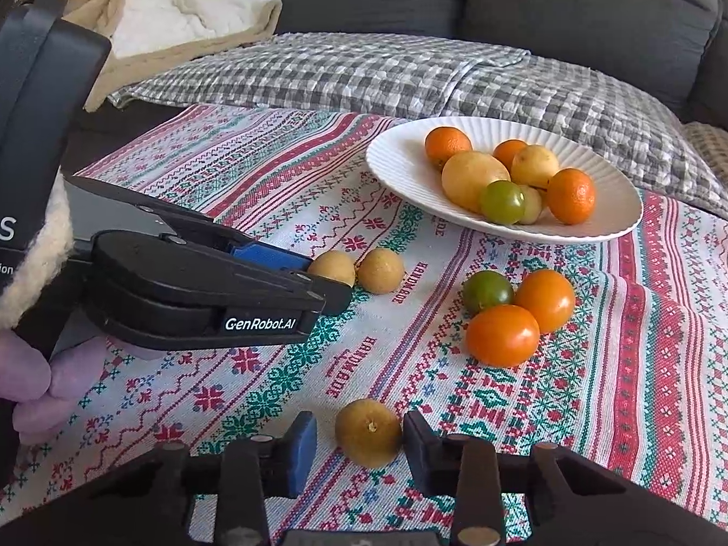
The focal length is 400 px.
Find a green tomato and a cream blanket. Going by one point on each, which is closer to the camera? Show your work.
Green tomato: at (484, 290), depth ~ 20.1 cm
Cream blanket: at (162, 19), depth ~ 85.9 cm
Comparison: 20.1 < 85.9
Closer: green tomato
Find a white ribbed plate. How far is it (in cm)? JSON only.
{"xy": [396, 153], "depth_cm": 29.4}
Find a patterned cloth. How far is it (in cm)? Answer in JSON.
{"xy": [667, 380], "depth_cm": 17.2}
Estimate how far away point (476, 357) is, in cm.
18.3
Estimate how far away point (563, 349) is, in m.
0.194
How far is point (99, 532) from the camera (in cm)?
5.0
